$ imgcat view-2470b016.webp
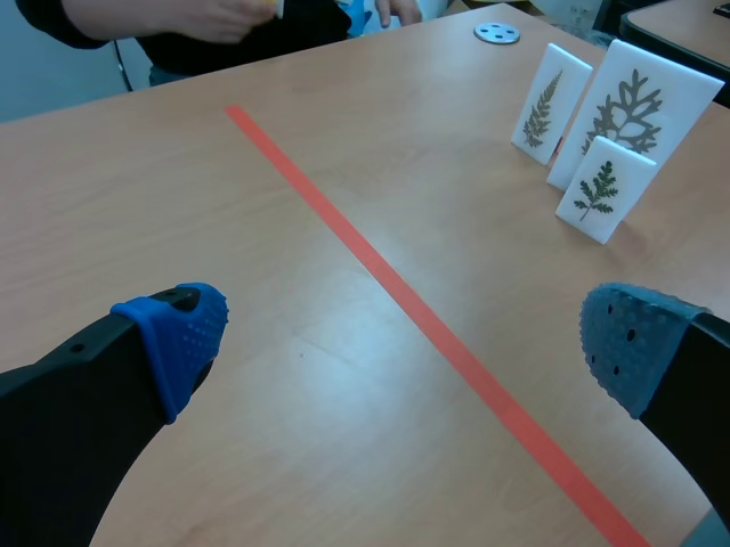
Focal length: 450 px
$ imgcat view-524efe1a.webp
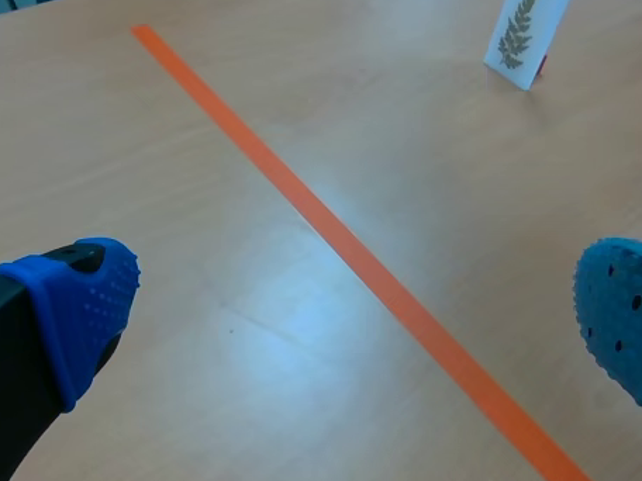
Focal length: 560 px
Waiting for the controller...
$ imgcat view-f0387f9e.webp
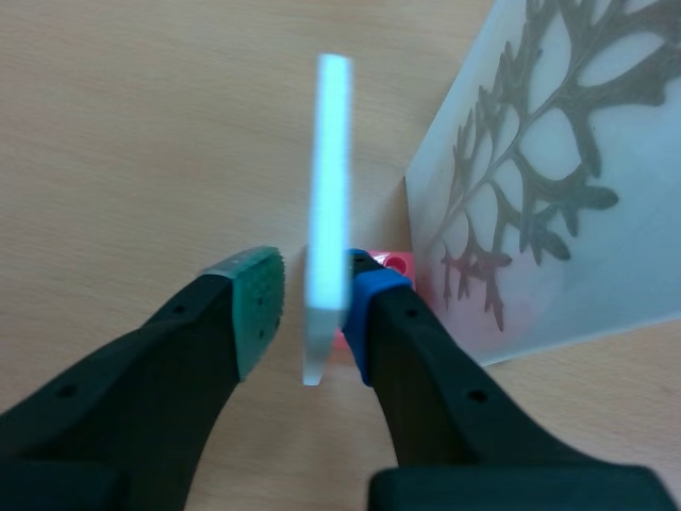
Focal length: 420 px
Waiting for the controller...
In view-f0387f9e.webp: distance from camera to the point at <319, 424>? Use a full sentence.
Relative to the camera, the point at <319, 424> sits at a depth of 5.6 inches.
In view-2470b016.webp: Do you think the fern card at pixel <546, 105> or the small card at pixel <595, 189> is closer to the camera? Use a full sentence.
Comparing how far the fern card at pixel <546, 105> and the small card at pixel <595, 189> are from the camera, the nearer is the small card.
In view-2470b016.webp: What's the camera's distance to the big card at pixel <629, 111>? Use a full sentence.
The camera is separated from the big card at pixel <629, 111> by 15.7 inches.
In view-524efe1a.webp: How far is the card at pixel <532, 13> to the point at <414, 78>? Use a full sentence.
distance from the card at pixel <532, 13> to the point at <414, 78> is roughly 4.5 inches
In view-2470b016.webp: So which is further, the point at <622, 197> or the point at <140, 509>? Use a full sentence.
Out of the point at <622, 197> and the point at <140, 509>, the one further from the camera is the point at <622, 197>.
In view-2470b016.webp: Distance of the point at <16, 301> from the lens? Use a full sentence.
The camera is separated from the point at <16, 301> by 13.9 inches.
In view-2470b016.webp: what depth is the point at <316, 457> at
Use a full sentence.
Looking through the camera, the point at <316, 457> is about 11.5 inches away.
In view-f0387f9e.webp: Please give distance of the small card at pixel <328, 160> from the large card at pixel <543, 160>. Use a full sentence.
Measured in 3D, the distance from the small card at pixel <328, 160> to the large card at pixel <543, 160> is 1.8 inches.
